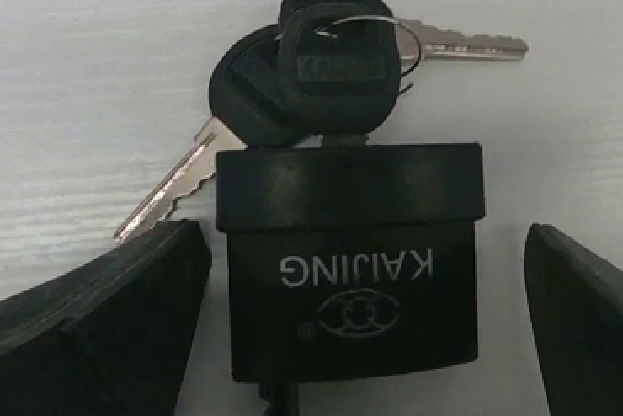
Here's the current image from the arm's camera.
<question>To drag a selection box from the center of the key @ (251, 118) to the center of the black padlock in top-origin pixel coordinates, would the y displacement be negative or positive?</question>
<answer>Positive</answer>
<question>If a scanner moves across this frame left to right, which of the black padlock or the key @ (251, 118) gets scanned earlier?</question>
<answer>The key</answer>
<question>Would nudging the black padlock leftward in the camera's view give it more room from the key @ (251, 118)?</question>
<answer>No</answer>
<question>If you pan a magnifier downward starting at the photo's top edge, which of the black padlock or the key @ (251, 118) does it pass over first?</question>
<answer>The key</answer>
